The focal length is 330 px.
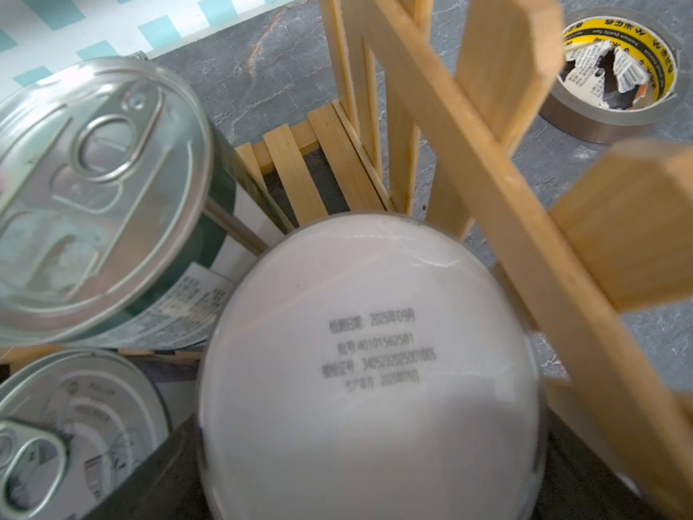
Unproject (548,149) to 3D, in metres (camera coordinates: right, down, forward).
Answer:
(0.147, -0.075, 0.223)

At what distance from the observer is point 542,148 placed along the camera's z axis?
22.4 centimetres

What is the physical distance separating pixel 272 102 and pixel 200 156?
20.4 centimetres

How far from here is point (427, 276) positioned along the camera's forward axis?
0.299 ft

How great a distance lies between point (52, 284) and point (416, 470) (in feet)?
0.326

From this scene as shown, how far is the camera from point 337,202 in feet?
0.760

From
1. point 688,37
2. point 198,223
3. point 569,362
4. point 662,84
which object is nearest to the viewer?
point 569,362

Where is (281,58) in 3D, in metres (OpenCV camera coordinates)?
(-0.057, -0.166, 0.281)

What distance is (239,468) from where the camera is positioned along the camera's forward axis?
3.19 inches

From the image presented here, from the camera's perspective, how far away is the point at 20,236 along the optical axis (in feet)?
0.302

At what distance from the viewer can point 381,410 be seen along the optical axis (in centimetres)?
8.1

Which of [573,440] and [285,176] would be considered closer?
[573,440]

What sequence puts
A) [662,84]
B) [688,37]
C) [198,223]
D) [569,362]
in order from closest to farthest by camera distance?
[569,362] < [198,223] < [662,84] < [688,37]

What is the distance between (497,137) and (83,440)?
0.147m

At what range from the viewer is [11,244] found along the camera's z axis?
9.2 centimetres

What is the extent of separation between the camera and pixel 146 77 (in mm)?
100

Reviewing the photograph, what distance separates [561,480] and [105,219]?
4.91 inches

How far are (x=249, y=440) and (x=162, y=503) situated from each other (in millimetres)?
19

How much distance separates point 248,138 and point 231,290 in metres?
0.198

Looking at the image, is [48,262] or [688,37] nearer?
[48,262]

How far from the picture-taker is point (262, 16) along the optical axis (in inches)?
11.79

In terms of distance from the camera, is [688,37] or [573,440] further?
[688,37]

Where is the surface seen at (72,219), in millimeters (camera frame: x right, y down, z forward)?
(-73, -10, 91)
